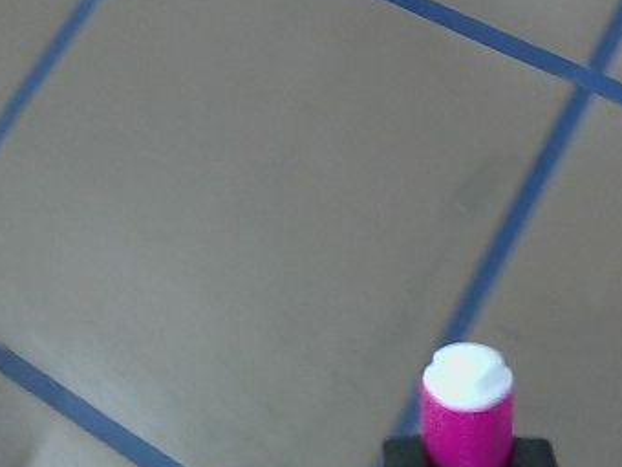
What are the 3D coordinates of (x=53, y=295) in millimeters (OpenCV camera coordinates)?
(-116, 28, 405)

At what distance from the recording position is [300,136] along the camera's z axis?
395 mm

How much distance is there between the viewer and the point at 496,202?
1.196ft

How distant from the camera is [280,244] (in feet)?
1.26

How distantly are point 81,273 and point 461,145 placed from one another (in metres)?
0.18

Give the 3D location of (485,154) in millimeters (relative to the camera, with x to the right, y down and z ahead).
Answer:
(78, -35, 371)

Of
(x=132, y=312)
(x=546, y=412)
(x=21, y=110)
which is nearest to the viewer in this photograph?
(x=546, y=412)

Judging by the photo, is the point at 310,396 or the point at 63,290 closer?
the point at 310,396

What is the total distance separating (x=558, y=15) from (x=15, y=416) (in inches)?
11.97

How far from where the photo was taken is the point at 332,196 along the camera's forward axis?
384 millimetres

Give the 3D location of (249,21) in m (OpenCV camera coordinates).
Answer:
(-0.030, -0.104, 0.417)

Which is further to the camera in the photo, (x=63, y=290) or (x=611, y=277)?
(x=63, y=290)

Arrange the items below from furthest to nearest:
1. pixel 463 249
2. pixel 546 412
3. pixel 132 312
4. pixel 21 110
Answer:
pixel 21 110, pixel 132 312, pixel 463 249, pixel 546 412

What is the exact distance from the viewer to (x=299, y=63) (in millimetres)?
404

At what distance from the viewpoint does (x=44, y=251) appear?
0.41 meters

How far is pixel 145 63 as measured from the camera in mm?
424

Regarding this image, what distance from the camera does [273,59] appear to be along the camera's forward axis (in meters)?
0.41

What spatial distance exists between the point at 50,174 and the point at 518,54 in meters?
0.23

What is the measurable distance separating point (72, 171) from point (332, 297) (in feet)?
0.47

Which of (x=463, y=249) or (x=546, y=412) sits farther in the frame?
(x=463, y=249)

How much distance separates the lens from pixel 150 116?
0.42 meters

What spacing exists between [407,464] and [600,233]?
0.23m

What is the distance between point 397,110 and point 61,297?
17.6 cm
